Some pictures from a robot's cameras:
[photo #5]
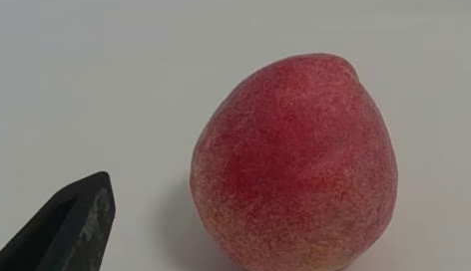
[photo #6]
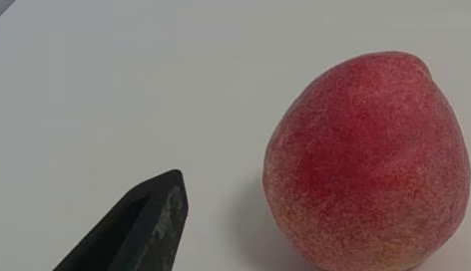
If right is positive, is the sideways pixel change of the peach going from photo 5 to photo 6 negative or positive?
positive

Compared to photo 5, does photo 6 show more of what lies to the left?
yes

